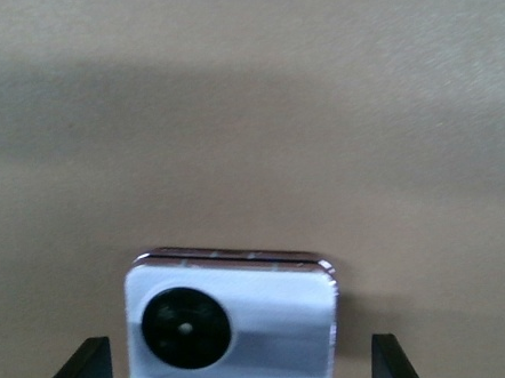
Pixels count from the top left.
Tell me how to nudge the arm so it's aiming right at the phone at (231, 328). In cm, please. Round it.
Answer: In the plane at right angles to the fingers, the tool must move to align with the phone at (231, 328) by 0 cm left and 1 cm up.
